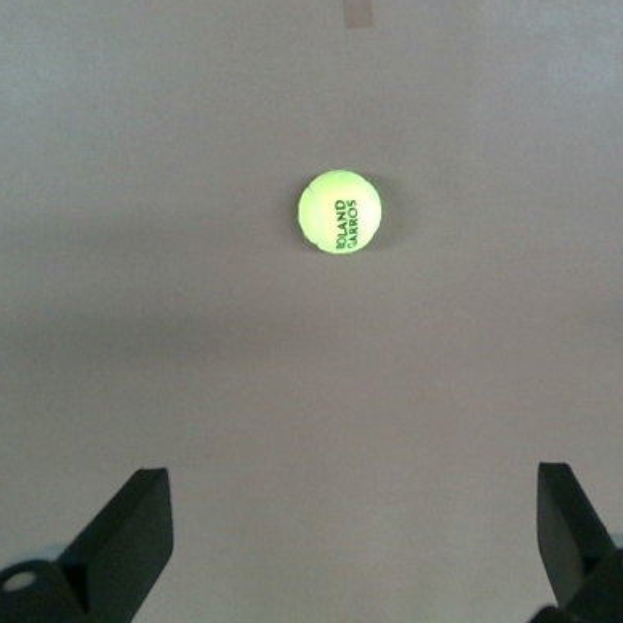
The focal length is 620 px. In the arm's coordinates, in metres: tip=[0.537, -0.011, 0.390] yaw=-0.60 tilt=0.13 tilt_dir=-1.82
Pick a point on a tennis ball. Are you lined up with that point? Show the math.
Tennis ball: pixel (340, 205)
Where the gripper would land: (365, 233)
Gap right in the image ≈ -0.019 m
Gap up in the image ≈ 0.024 m
Image right, in the arm's axes = (cos(yaw), sin(yaw)) = (cos(-0.60), sin(-0.60)) = (0.825, -0.565)
Image up, in the arm's axes = (-sin(yaw), cos(yaw)) = (0.565, 0.825)
Move = gap right × image right + gap up × image up = -0.019 × (0.825, -0.565) + 0.024 × (0.565, 0.825) = (-0.002, 0.031) m
New position = tip + move = (0.537, -0.011) + (-0.002, 0.031) = (0.535, 0.020) m
Distance to move = √((-0.002)² + 0.031²) = 0.031 m
Lined up (within 0.02 m)? 0.031 ≥ 0.02, so no
